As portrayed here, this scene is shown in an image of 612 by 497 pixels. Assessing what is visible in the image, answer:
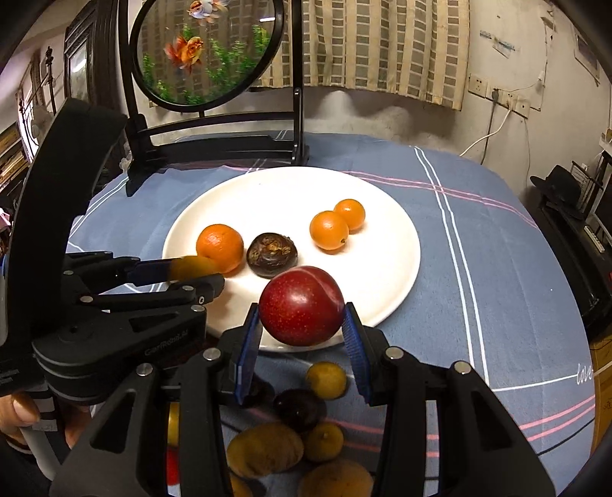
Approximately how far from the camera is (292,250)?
0.685ft

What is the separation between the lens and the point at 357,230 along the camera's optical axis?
0.26 metres

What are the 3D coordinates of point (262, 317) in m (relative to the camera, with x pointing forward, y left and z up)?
(0.105, 0.019, -0.031)

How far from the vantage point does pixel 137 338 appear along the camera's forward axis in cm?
6.3

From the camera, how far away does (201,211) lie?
26.5 centimetres

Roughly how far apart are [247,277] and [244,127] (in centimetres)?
98.6

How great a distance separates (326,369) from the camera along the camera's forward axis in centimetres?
14.1

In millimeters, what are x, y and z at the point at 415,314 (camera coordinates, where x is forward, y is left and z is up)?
(181, -97, -56)

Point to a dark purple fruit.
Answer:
(272, 254)

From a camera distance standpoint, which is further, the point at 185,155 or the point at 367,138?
the point at 367,138

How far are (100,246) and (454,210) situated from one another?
51.2 centimetres

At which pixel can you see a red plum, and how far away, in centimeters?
(302, 306), 9.7 centimeters

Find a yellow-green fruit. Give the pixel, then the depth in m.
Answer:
(193, 268), 0.173 m

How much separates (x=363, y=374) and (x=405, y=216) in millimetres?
202

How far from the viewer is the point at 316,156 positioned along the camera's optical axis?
399 mm

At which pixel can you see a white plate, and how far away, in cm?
[383,245], 23.3 cm

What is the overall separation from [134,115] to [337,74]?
0.74 m

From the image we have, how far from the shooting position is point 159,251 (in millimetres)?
243

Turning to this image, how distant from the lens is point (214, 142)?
1.204 feet

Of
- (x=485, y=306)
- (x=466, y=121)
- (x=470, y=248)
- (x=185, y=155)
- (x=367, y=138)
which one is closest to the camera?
(x=485, y=306)

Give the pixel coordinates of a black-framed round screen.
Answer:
(207,54)

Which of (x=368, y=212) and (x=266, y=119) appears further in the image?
(x=266, y=119)
